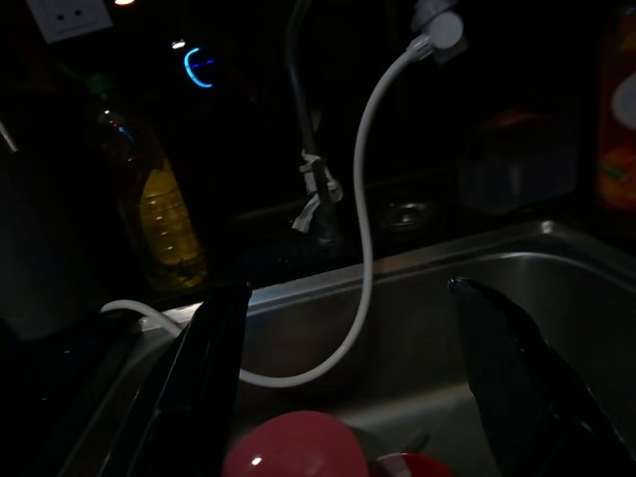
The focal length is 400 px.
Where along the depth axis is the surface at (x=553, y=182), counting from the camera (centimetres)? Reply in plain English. Looking through the camera, the surface at (x=553, y=182) is about 48 cm away.
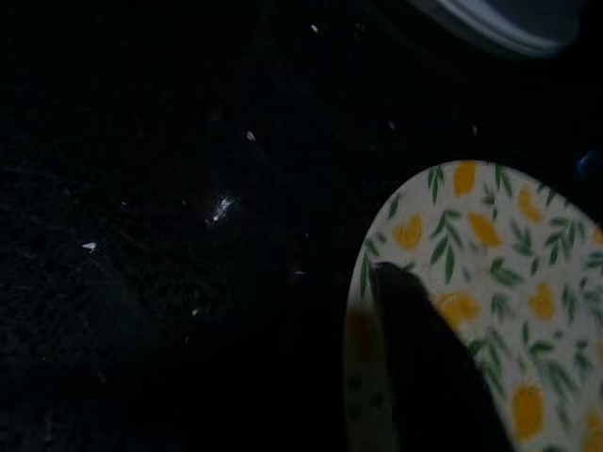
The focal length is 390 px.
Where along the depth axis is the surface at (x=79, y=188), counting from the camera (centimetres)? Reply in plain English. Looking through the camera, the surface at (x=79, y=188) is about 11 cm away.
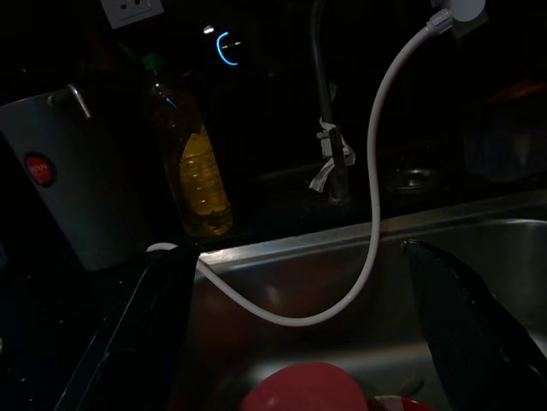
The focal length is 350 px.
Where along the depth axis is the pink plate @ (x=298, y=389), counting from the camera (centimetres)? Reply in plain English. Looking through the camera, the pink plate @ (x=298, y=389) is about 42 cm away.
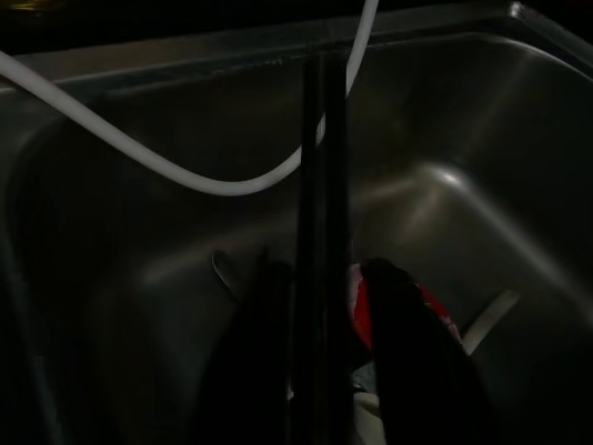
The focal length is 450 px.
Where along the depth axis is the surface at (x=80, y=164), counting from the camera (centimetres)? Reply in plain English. Looking through the camera, the surface at (x=80, y=164) is about 25 cm away.
